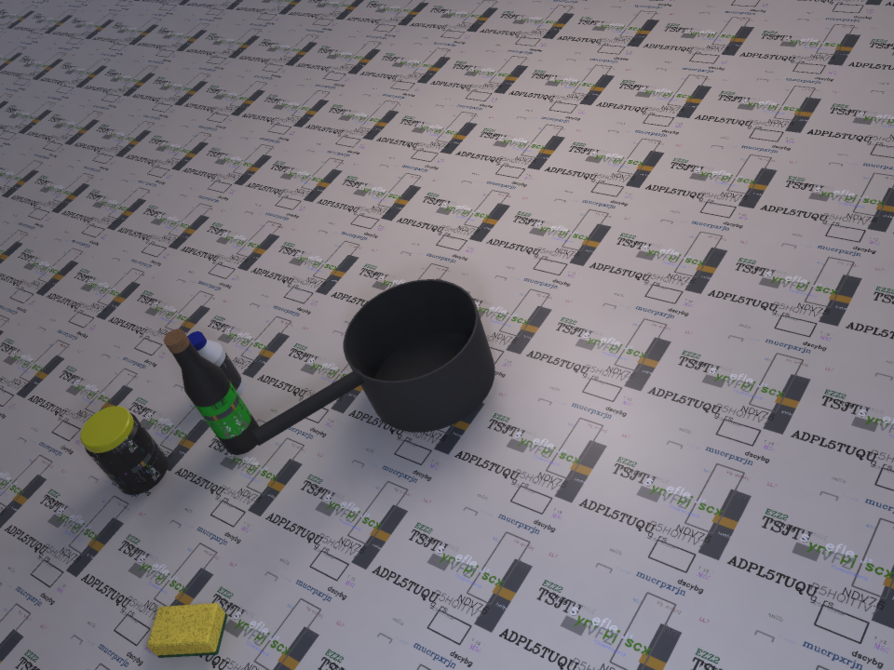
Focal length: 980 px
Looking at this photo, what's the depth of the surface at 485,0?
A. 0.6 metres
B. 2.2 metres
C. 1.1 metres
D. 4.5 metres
B. 2.2 metres
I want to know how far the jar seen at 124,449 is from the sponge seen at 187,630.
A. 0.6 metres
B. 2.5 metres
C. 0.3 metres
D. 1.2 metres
C. 0.3 metres
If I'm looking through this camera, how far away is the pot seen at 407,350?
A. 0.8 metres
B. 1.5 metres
B. 1.5 metres
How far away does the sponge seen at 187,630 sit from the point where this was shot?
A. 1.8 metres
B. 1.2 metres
B. 1.2 metres
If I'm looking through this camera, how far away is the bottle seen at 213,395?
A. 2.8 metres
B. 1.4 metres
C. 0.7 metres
B. 1.4 metres
